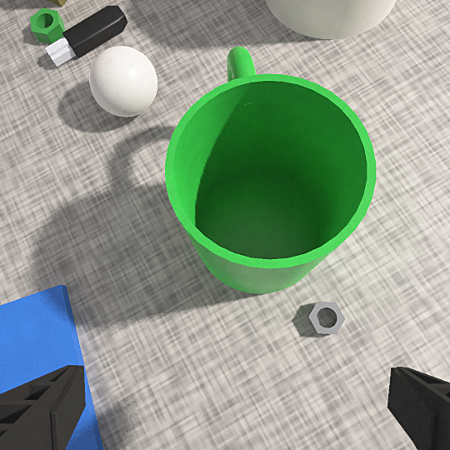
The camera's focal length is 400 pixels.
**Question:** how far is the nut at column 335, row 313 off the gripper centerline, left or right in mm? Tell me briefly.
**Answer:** Around 59 mm to the right.

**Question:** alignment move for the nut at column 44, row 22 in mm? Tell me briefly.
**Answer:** About 119 mm to the left and 154 mm up.

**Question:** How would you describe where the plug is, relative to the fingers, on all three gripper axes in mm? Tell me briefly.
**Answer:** It needs 84 mm to the left, 140 mm up and 178 mm forward.

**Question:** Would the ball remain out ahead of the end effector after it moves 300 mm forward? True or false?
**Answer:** false

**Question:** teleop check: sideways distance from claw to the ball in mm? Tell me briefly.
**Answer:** Should be 53 mm to the left.

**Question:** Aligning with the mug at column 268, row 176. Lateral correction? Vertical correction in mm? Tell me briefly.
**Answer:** You'd go 29 mm to the right and 50 mm up.

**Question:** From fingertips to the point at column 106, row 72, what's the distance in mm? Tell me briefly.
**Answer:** I estimate 181 mm.

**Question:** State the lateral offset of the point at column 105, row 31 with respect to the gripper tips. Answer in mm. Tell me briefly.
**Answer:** 73 mm to the left, more or less.

